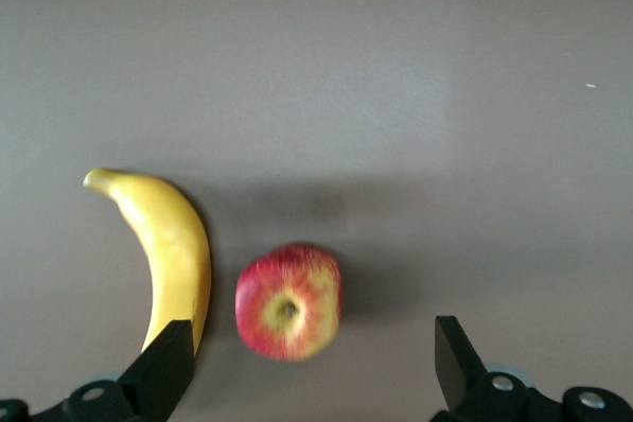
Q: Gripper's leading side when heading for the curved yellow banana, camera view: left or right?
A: Left.
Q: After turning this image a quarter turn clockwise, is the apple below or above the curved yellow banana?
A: Below.
